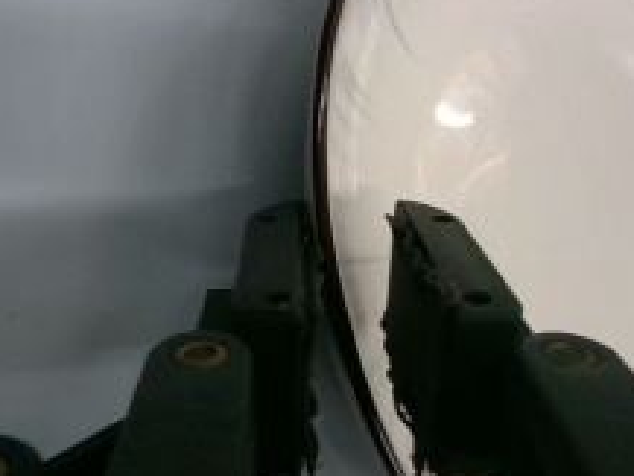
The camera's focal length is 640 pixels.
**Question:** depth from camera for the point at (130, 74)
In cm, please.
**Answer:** 12.8 cm

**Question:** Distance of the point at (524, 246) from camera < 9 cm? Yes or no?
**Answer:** no

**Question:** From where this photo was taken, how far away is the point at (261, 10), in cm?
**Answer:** 14.5 cm

